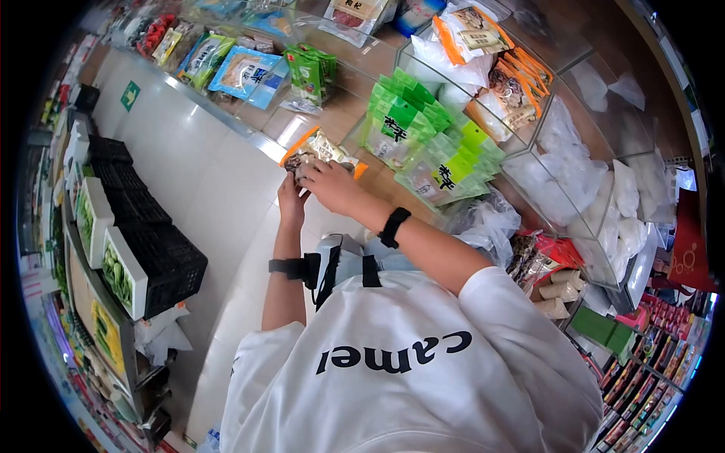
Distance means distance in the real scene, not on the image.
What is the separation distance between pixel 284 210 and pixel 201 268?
4.402 feet

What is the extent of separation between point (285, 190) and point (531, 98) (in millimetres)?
543

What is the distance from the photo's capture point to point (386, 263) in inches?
22.85

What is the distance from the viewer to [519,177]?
1.498ft

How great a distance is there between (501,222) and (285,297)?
508mm

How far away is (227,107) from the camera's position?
2.004 feet

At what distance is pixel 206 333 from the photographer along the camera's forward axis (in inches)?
54.12

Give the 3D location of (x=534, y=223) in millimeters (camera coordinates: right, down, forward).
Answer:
(514, -3, 597)

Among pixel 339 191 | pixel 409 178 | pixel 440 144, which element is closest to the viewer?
pixel 339 191

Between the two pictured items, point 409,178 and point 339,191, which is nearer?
point 339,191

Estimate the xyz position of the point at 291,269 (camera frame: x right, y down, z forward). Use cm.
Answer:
(-13.3, 7.6, 37.5)

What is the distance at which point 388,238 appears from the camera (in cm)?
34.7

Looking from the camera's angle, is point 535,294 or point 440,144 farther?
point 535,294

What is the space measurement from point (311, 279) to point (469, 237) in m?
0.368

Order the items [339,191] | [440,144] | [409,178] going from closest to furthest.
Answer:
[339,191]
[440,144]
[409,178]

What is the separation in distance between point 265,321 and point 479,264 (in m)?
0.353

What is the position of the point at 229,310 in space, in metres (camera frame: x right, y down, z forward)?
(-1.023, 0.622, 1.376)

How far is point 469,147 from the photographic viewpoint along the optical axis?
0.440m

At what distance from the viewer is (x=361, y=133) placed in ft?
1.886

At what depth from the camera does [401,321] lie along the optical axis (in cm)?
25.1

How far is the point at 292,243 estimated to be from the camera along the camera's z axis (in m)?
0.395

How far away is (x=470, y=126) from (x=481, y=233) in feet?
0.851
